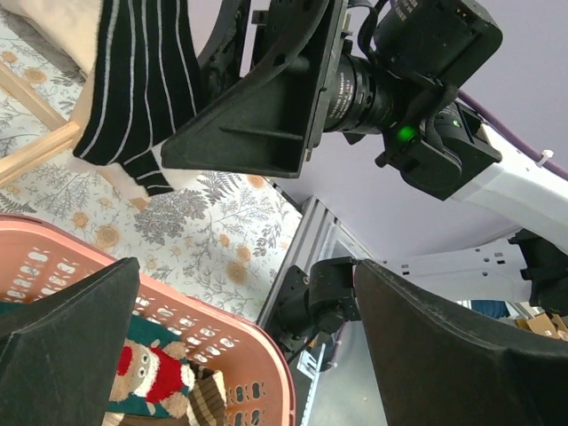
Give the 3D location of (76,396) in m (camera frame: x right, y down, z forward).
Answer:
(-0.053, 0.047, 0.093)

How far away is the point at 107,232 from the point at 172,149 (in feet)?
1.11

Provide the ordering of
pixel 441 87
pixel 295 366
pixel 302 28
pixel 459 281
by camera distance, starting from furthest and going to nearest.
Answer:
1. pixel 295 366
2. pixel 459 281
3. pixel 441 87
4. pixel 302 28

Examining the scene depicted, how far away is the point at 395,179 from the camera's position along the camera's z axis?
783 millimetres

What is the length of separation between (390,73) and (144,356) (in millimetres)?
283

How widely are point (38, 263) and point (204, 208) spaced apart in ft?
1.14

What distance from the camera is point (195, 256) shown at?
1.815ft

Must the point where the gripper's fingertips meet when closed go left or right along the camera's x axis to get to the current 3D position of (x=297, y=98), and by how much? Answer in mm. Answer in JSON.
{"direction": "right", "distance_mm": 22}

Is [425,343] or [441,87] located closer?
[425,343]

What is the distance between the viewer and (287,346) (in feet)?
1.86

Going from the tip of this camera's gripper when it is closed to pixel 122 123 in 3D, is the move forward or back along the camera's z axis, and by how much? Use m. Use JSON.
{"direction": "forward", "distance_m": 0.065}

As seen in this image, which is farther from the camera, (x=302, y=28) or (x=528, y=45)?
(x=528, y=45)

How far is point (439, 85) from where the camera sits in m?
0.27

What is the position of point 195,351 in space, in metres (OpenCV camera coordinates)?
(-0.086, 0.135, 0.363)

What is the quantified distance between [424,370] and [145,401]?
10.14 inches

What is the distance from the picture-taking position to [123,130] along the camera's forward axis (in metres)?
0.21

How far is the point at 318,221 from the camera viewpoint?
812 mm

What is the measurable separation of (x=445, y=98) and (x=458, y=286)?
0.28 metres

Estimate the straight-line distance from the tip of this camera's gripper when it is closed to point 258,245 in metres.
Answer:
0.51

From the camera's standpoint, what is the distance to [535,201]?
1.163 ft

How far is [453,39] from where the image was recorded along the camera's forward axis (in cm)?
24.7

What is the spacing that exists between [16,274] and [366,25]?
1.039 feet

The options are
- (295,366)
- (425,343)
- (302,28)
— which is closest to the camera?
(425,343)

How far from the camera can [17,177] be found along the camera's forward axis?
16.88 inches

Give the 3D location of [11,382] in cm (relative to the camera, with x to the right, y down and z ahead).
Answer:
(-5.1, 3.2, 6.6)

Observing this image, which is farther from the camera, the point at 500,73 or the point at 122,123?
the point at 500,73

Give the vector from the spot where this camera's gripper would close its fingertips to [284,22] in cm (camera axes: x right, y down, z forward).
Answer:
(1.4, -12.7, 6.7)
